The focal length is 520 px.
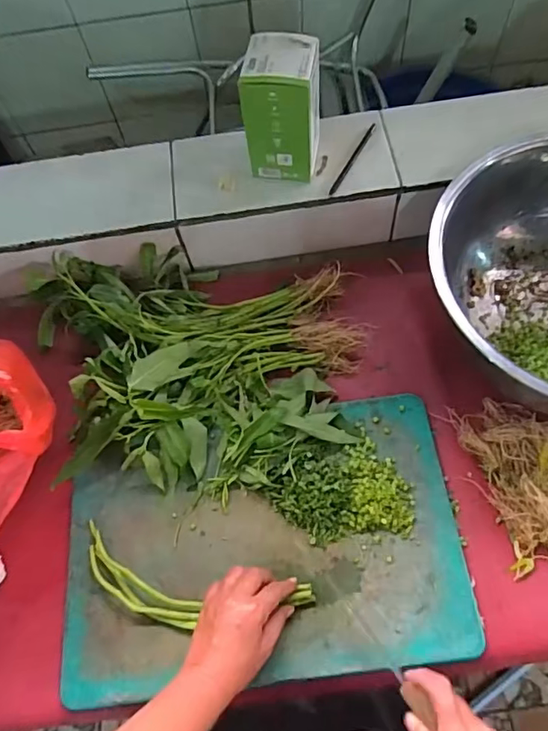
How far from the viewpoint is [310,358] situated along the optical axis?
0.686 meters

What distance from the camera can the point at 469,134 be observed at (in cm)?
69.8

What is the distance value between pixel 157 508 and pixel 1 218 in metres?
0.463

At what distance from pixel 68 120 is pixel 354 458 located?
5.199 feet

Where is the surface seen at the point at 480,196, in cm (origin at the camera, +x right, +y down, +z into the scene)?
(24.5, -20.0, 62.1)

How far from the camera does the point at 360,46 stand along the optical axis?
1.468m

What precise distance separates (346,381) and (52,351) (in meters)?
0.423

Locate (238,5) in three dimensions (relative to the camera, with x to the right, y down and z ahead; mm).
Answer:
(-95, -970, 1425)

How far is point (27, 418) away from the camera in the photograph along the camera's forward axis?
0.493 meters

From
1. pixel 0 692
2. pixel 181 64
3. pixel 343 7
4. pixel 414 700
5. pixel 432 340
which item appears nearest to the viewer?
pixel 414 700

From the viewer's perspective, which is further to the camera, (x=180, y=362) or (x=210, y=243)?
(x=210, y=243)

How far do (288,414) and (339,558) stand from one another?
6.80 inches

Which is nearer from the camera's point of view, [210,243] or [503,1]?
[210,243]

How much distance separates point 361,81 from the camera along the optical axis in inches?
55.31

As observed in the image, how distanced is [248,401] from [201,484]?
0.391ft

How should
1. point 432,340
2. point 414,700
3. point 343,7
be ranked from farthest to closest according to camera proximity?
point 343,7
point 432,340
point 414,700

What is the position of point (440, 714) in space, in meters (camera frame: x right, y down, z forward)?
(0.144, 0.301, 0.446)

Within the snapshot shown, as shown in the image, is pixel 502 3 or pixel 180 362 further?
pixel 502 3

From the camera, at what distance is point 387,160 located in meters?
0.710

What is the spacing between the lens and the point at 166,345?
690 mm

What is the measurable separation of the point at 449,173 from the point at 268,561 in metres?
0.529

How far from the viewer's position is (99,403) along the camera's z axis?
642mm

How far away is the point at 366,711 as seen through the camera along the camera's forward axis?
79.7 cm
